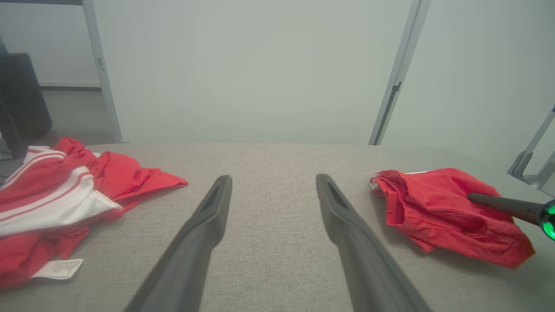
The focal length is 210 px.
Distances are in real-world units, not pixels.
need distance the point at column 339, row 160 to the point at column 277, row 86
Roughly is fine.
41 cm
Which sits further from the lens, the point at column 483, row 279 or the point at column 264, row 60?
The point at column 264, row 60
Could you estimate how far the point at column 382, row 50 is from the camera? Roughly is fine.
72 cm
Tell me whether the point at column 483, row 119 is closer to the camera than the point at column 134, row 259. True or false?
False
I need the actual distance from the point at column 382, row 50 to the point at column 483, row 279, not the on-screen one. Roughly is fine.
73 cm
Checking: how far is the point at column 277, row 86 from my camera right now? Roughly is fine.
73 cm
